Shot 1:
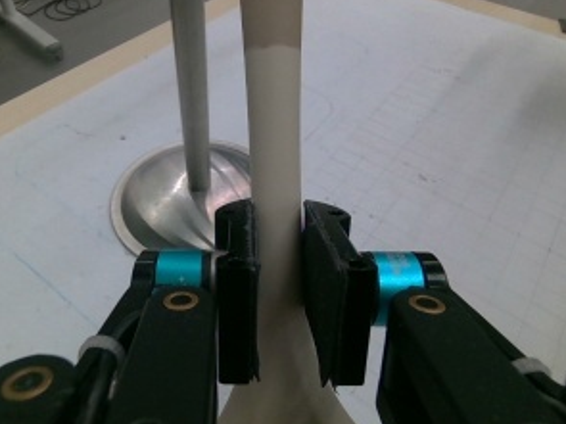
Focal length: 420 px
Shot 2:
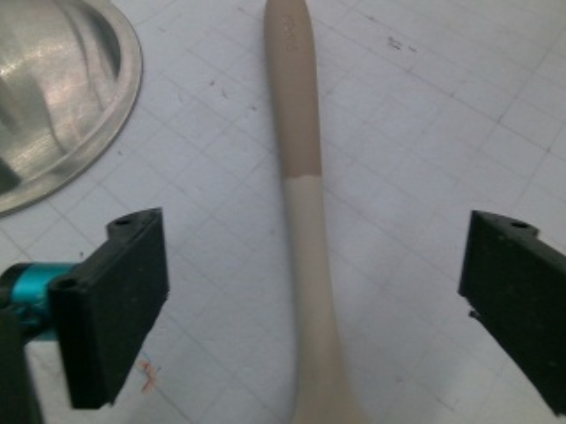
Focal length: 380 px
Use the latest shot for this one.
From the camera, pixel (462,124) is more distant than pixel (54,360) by 4.5 cm.
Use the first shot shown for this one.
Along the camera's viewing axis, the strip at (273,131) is 9.5 cm out.
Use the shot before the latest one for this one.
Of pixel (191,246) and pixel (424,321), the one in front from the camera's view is pixel (424,321).
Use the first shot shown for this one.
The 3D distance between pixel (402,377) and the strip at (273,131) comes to 5.6 cm.
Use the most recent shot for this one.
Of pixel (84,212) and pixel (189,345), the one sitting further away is pixel (84,212).
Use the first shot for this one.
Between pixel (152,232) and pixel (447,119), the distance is 33.0 cm.
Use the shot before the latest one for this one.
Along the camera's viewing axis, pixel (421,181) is 39.1 cm out.
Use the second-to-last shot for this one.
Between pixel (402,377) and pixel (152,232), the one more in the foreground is pixel (402,377).
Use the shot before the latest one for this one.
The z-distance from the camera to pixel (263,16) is 9.4 cm.
